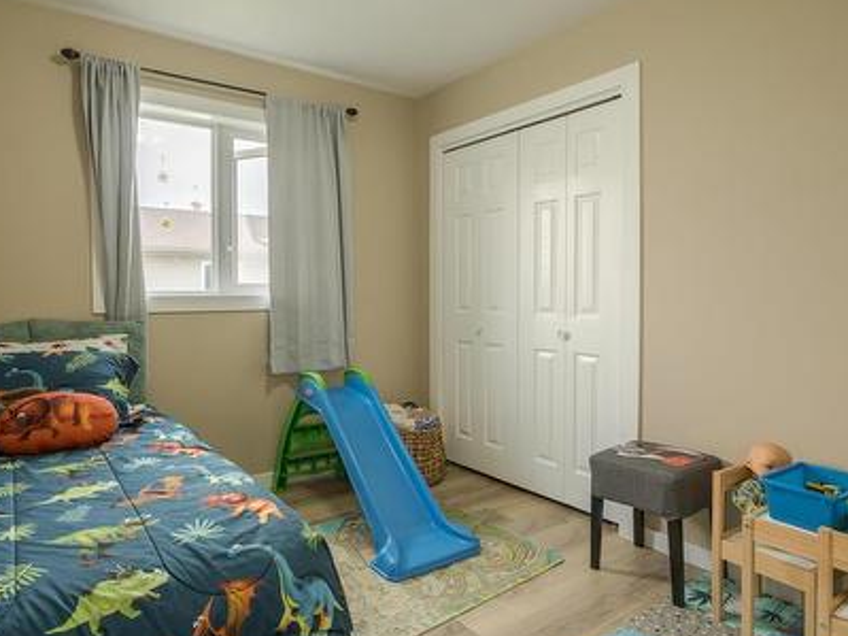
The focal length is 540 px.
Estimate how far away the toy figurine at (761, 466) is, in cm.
195.7
